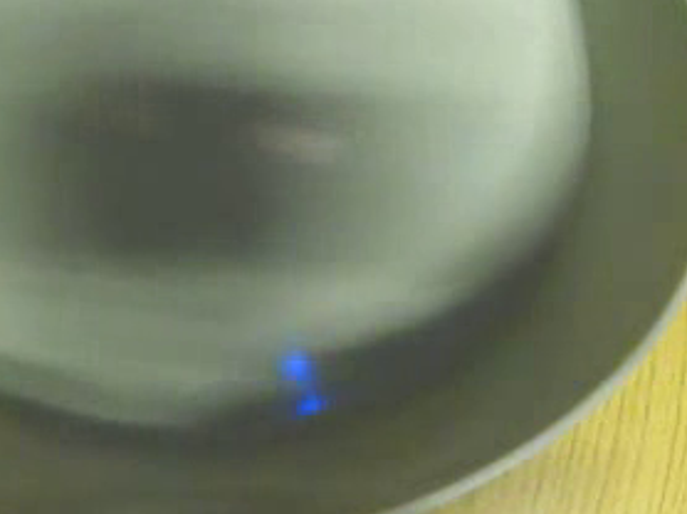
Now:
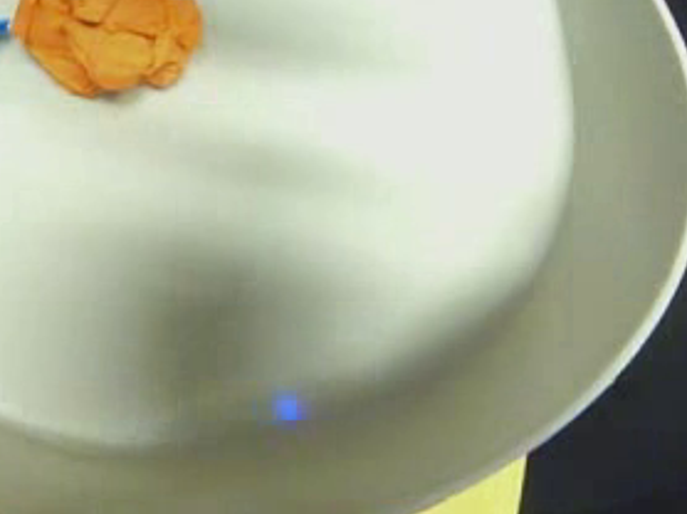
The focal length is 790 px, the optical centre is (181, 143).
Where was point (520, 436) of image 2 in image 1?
moved
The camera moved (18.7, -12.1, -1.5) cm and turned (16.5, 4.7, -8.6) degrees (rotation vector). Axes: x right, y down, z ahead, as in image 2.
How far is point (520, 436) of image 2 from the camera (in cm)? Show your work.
In image 1: it moved, so can't triangulate
Estimated depth ≈ 10.5 cm
